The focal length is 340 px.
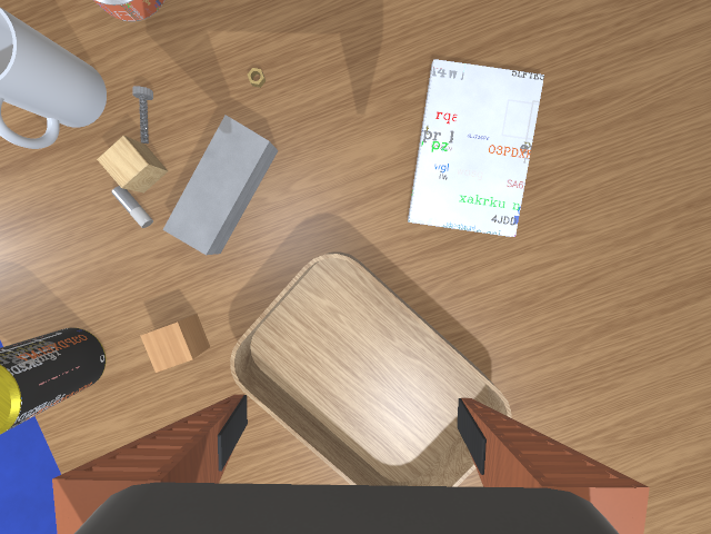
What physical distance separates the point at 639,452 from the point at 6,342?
0.765 metres

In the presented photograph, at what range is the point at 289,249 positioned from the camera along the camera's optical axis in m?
0.394

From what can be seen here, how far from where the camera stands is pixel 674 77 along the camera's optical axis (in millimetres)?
374

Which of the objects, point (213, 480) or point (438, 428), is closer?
point (213, 480)

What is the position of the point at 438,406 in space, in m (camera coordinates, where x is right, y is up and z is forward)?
(0.097, -0.164, 0.403)

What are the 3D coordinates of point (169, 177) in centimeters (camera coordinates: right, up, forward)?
(-21.2, 10.2, 38.9)

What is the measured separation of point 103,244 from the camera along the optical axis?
0.396 metres

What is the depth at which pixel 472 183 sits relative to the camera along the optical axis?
1.230 ft

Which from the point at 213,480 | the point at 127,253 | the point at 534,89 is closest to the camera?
the point at 213,480

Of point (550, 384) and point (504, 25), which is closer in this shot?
point (504, 25)

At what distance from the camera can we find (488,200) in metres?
0.376

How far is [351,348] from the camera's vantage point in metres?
0.399

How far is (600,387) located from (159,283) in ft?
1.741

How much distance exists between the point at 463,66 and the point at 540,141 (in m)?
0.118

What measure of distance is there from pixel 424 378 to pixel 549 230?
0.221 metres

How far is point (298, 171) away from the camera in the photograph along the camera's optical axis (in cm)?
38.7

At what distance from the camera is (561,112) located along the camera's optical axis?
1.241 ft

